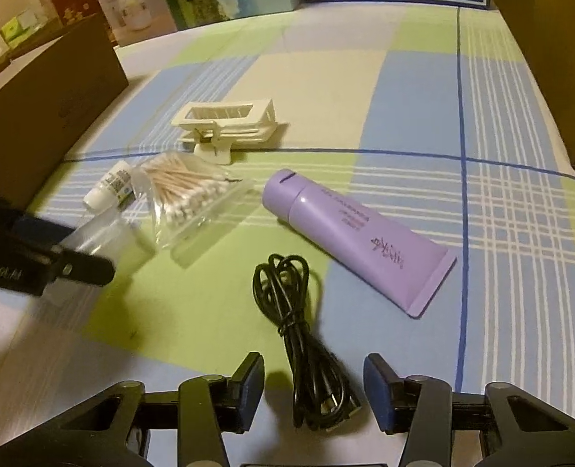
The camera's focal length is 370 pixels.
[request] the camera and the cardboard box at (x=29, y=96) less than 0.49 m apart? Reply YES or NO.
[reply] YES
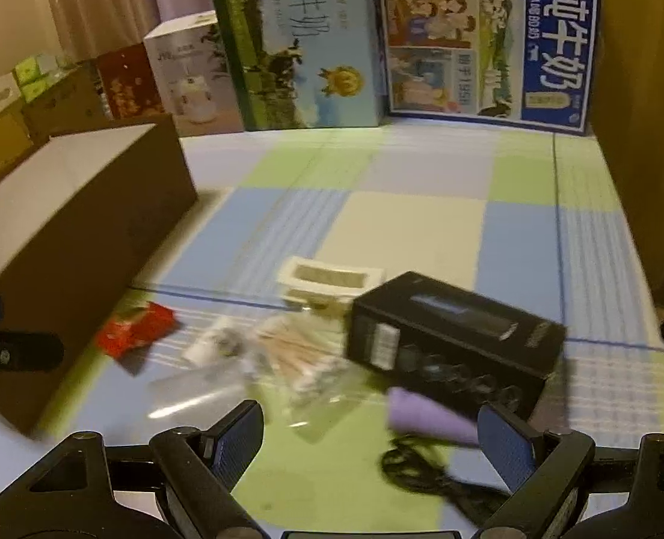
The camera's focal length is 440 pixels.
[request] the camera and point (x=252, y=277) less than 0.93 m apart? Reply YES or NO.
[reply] YES
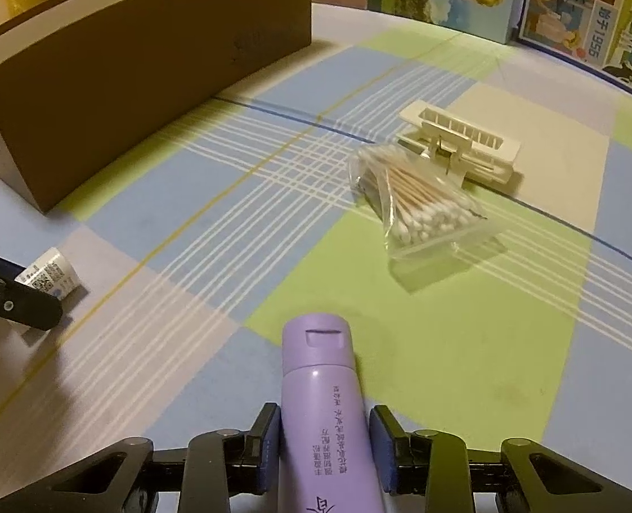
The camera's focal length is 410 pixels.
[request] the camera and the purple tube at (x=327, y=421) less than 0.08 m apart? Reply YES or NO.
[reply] NO
